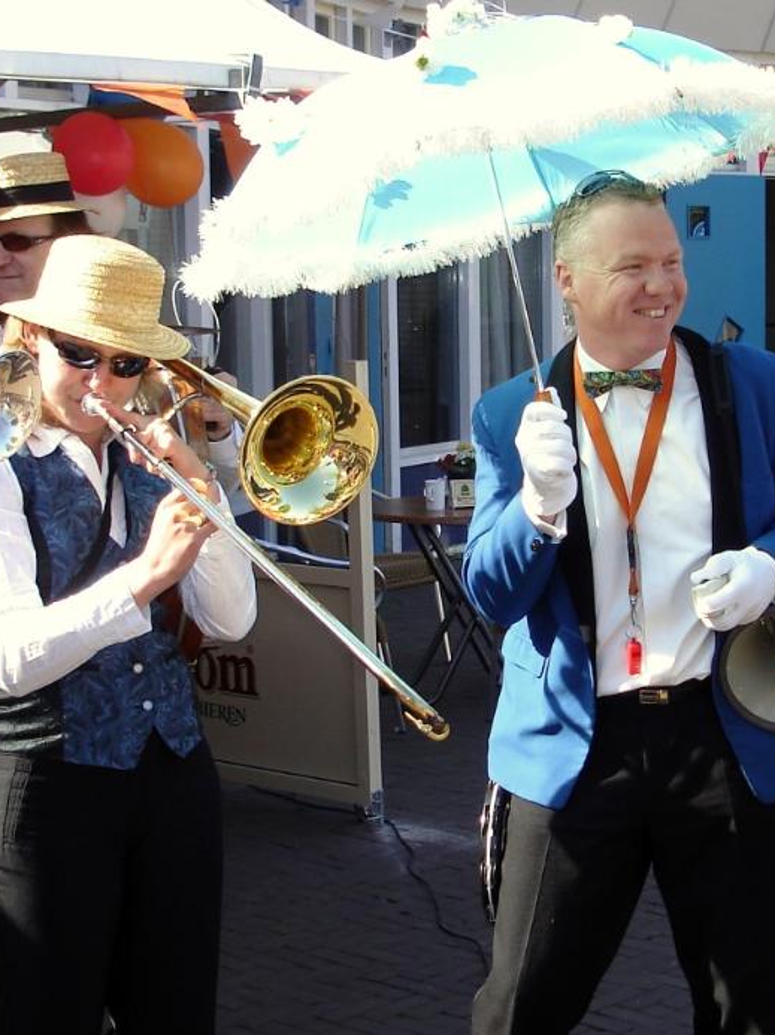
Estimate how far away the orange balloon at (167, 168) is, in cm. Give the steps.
Opposite edges: (162, 120), (162, 208)
Actual size ≈ 30.2 cm
Apparent size = 208 - 120 = 88 px
Focal length ≈ 1720 px
Distance from the camera = focal length * actual size / apparent size = 1720 * 30.2 / 88 = 590.3 cm
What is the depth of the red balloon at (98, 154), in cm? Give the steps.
Opposite edges: (93, 111), (93, 197)
Actual size ≈ 25.8 cm
Apparent size = 197 - 111 = 86 px
Distance from the camera = focal length * actual size / apparent size = 1720 * 25.8 / 86 = 516.0 cm
